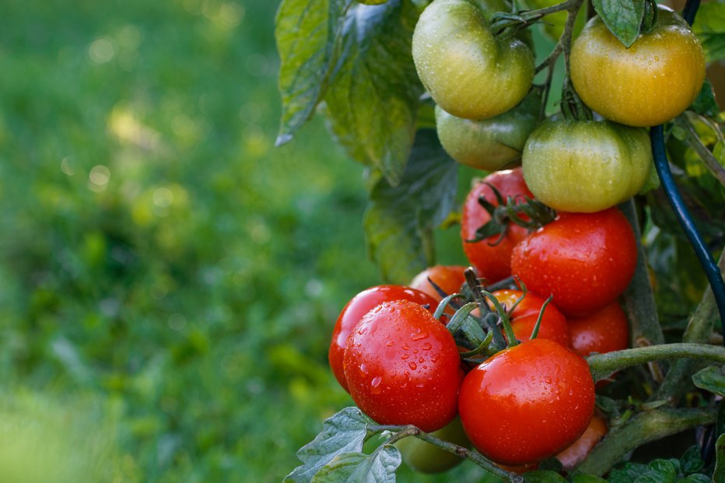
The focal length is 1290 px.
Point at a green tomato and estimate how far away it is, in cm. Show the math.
Position in the image: (586, 164)
Endpoints: (523, 167), (651, 159)
Size in pixels = √((651 − 523)² + (167 − 159)²) = 128 px
Real size ≈ 6.6 cm
Distance from the camera = focal length × real size ÷ size in pixels = 1290 × 6.6 ÷ 128 = 66.5 cm
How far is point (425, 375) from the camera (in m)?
0.622
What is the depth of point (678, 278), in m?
0.866
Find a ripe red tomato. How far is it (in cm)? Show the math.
Position in the image: (527, 402)
Endpoints: (466, 432), (589, 372)
Size in pixels = √((589 − 466)² + (432 − 372)²) = 137 px
Real size ≈ 6.5 cm
Distance from the camera = focal length × real size ÷ size in pixels = 1290 × 6.5 ÷ 137 = 61.2 cm
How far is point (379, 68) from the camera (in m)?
0.795
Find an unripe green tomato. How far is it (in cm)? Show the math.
Position in the image: (639, 71)
Endpoints: (571, 75), (703, 66)
Size in pixels = √((703 − 571)² + (75 − 66)²) = 132 px
Real size ≈ 6.6 cm
Distance from the camera = focal length × real size ÷ size in pixels = 1290 × 6.6 ÷ 132 = 64.5 cm
